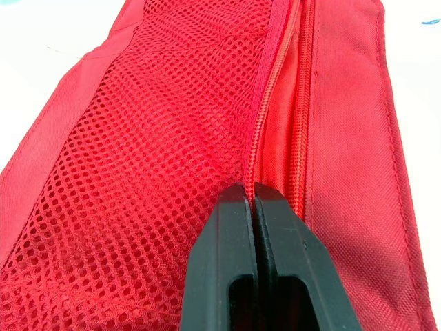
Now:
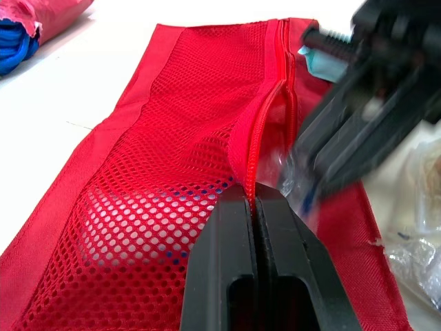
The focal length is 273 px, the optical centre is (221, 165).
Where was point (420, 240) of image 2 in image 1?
out of view
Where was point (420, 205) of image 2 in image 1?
out of view
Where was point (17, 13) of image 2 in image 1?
out of view
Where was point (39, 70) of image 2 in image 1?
out of view
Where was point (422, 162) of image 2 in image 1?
out of view
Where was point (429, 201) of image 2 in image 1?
out of view
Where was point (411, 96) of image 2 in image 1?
out of view
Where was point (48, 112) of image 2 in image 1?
out of view
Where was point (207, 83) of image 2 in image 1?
out of view
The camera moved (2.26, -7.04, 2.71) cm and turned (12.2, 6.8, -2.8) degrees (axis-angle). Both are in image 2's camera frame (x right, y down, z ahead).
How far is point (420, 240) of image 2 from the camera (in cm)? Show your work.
In image 1: out of view, so can't triangulate
Estimated depth: about 11.2 cm
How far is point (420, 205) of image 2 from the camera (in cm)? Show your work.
In image 1: out of view, so can't triangulate
Estimated depth: about 12.4 cm
